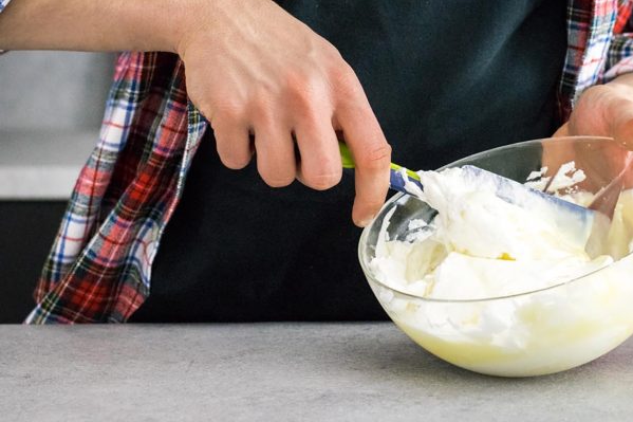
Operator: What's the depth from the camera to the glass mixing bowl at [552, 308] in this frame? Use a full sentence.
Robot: The glass mixing bowl at [552, 308] sits 90.1 centimeters from the camera.
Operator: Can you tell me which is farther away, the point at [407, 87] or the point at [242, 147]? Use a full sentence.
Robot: Depth comparison of the point at [407, 87] and the point at [242, 147]: the farther is the point at [407, 87].
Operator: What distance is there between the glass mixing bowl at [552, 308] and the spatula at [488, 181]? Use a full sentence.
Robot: The vector from the glass mixing bowl at [552, 308] to the spatula at [488, 181] has a length of 16.0 centimeters.
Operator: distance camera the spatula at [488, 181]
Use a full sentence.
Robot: In camera coordinates, the spatula at [488, 181] has a depth of 103.7 centimeters.
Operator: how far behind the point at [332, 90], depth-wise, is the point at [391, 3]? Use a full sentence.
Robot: The additional distance from the camera to the point at [391, 3], beyond the point at [332, 90], is 23.0 centimeters.
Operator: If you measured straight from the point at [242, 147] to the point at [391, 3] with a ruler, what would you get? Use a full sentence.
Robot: The segment joining the point at [242, 147] and the point at [391, 3] has a length of 27.4 centimeters.
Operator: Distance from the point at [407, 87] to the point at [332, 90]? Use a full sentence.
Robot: The straight-line distance between the point at [332, 90] and the point at [407, 87] is 25.3 centimeters.
